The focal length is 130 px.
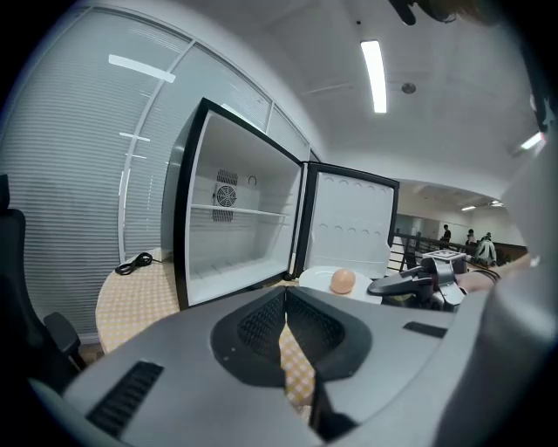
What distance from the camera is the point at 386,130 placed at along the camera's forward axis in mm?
2055

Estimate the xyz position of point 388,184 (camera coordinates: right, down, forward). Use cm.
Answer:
(45.3, -16.4, 45.1)

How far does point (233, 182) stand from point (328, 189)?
374 millimetres

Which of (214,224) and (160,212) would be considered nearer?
(214,224)

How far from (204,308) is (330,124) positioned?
3.954 m

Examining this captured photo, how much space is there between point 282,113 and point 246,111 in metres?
0.658

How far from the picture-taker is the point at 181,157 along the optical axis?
19.4 centimetres

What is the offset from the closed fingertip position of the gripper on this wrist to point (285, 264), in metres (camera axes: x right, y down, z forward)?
(0.014, 0.114, 0.411)

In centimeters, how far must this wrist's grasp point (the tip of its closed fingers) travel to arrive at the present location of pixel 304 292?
2.1

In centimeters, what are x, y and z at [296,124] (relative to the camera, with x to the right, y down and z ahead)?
(25.5, -151.7, 173.2)

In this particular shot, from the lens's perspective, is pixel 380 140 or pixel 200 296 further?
pixel 380 140

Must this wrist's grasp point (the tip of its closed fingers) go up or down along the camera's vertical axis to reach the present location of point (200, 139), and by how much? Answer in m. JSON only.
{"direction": "up", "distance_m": 0.217}

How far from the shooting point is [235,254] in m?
0.557

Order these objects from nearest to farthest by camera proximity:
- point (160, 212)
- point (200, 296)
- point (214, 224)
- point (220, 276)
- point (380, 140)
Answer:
1. point (200, 296)
2. point (220, 276)
3. point (214, 224)
4. point (160, 212)
5. point (380, 140)

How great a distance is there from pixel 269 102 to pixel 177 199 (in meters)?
1.772

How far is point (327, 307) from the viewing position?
0.220ft

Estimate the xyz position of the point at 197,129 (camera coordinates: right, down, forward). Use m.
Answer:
(-0.157, -0.179, 0.196)

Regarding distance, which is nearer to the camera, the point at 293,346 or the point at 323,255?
the point at 293,346

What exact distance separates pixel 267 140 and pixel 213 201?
283mm

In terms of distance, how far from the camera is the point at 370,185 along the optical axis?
1.516ft

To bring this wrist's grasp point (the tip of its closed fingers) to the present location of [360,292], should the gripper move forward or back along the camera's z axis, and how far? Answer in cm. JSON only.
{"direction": "forward", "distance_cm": 9.0}

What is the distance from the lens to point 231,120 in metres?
0.244

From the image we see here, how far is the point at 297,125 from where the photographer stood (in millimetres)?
1769

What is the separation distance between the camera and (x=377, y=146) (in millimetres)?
2237

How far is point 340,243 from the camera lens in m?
0.485

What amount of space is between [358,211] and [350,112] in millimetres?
3293

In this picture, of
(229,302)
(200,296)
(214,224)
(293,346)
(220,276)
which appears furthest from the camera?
(214,224)
